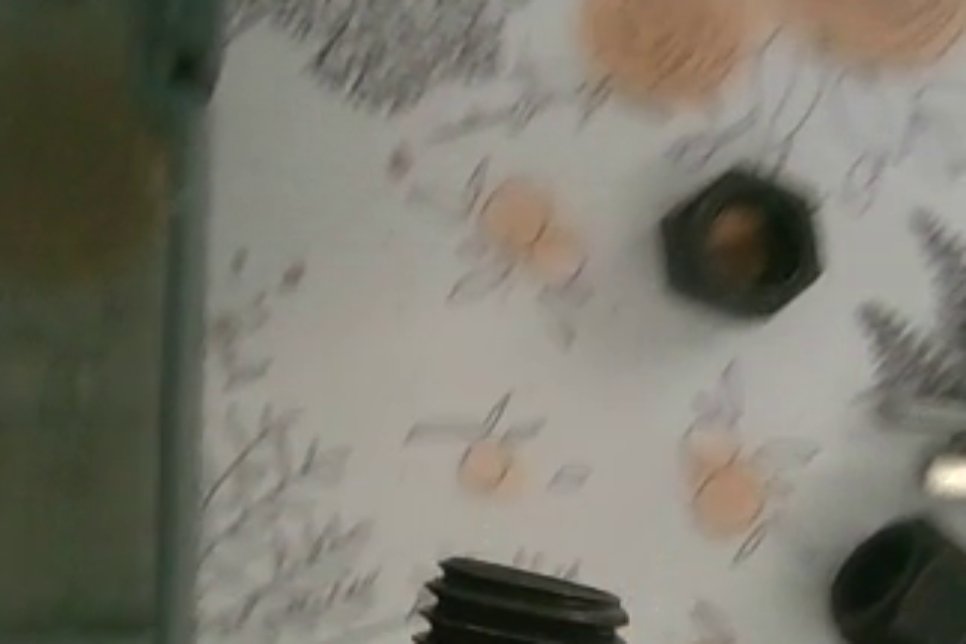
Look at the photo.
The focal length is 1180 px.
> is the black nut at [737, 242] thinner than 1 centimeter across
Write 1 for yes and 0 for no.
0
